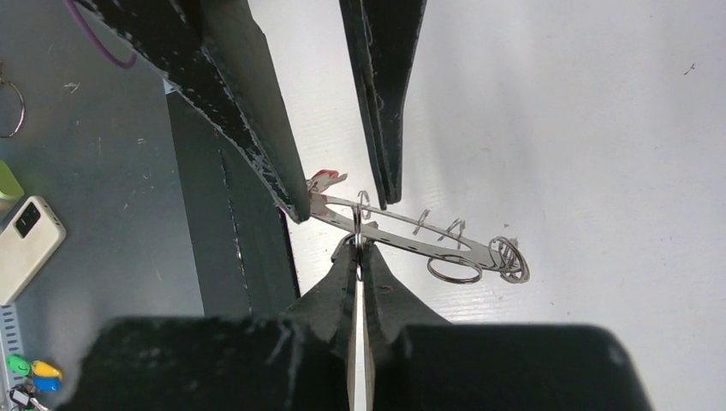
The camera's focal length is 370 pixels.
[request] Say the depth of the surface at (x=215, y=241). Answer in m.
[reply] 0.453 meters from the camera.
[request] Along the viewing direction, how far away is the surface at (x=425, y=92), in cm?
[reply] The surface at (x=425, y=92) sits about 38.3 centimeters away.
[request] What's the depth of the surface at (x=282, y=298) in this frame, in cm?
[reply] The surface at (x=282, y=298) sits about 43.1 centimeters away.
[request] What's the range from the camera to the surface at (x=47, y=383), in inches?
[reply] Looks like 21.0 inches.
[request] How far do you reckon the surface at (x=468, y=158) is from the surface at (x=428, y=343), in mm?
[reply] Best guess: 362 millimeters.
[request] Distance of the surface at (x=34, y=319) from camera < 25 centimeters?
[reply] No.
